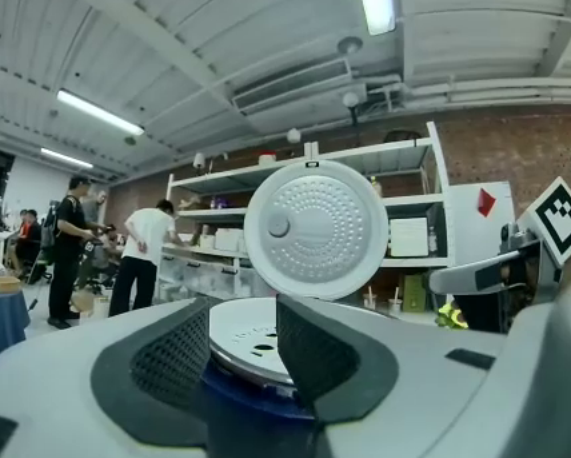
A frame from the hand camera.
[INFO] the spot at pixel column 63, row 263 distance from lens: 123.1 centimeters.
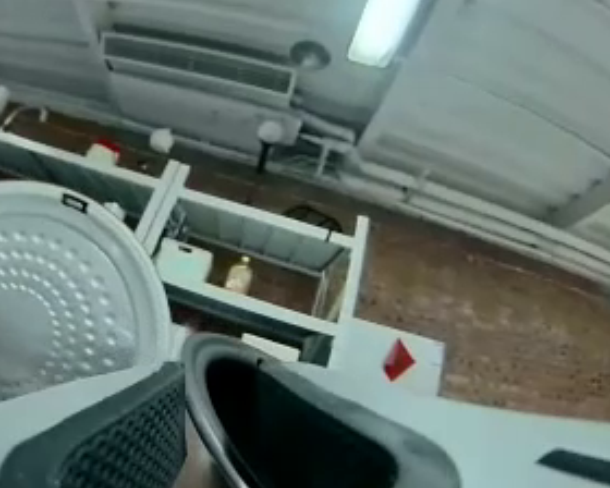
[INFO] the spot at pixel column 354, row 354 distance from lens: 149.6 centimeters.
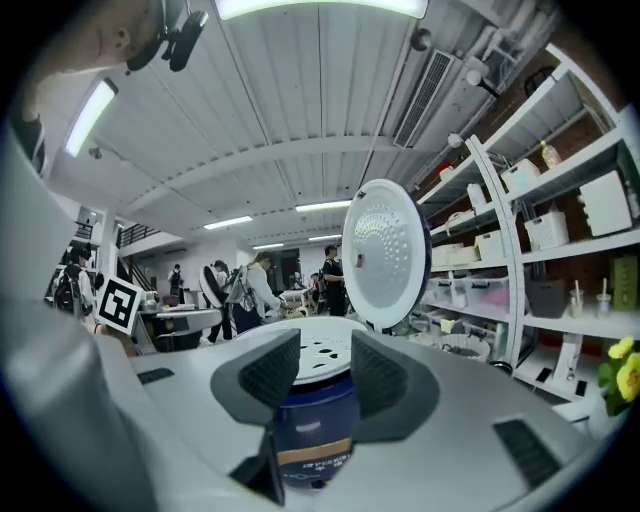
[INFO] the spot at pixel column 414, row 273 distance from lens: 16.1 centimeters.
